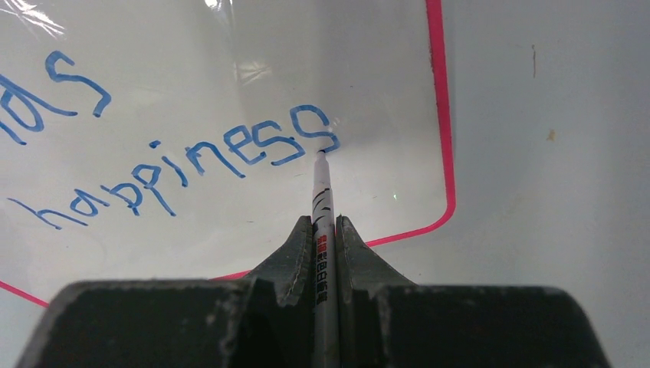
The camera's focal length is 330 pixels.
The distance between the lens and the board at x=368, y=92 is 6.3 inches.
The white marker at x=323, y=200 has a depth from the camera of 5.5 inches.
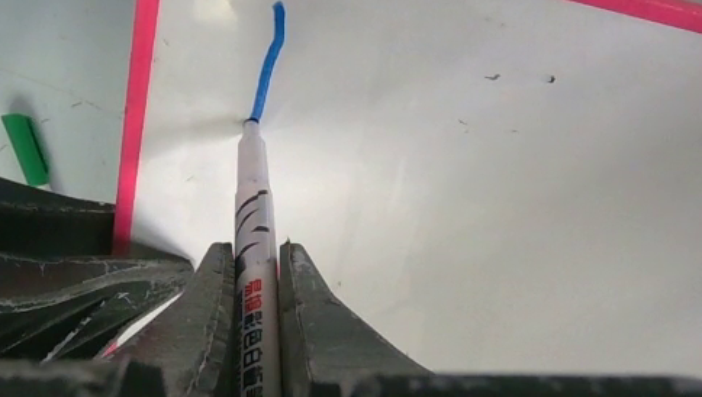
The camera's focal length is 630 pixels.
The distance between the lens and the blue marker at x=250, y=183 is 5.7 inches.
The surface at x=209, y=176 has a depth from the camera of 7.5 inches.
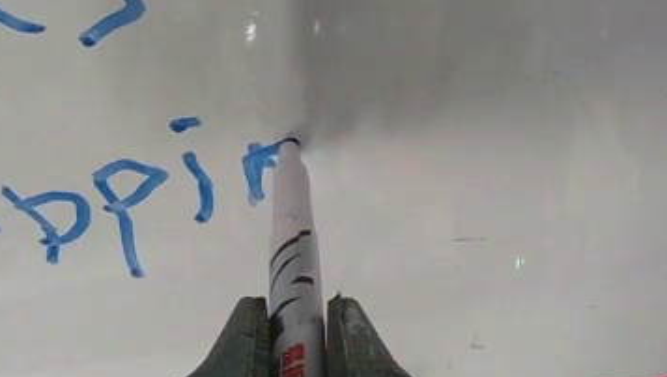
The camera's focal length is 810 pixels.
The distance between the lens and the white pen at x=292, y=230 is 6.0 inches.
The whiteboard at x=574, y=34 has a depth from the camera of 6.7 inches.
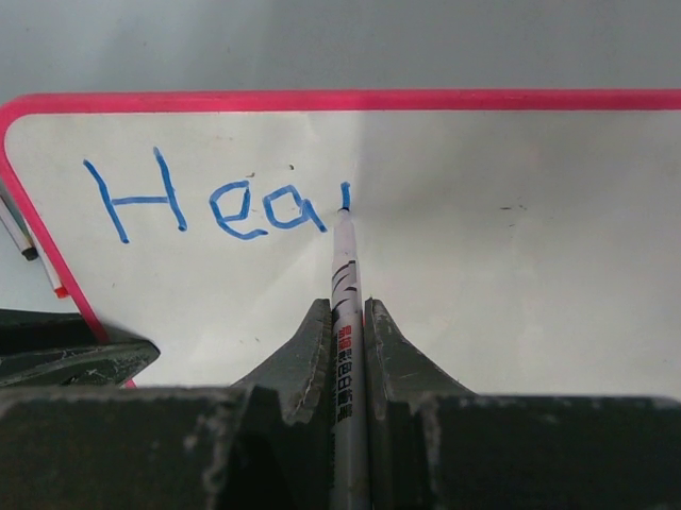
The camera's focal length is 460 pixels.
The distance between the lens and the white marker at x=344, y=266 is 5.8 inches.
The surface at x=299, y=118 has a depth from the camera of 6.4 inches.
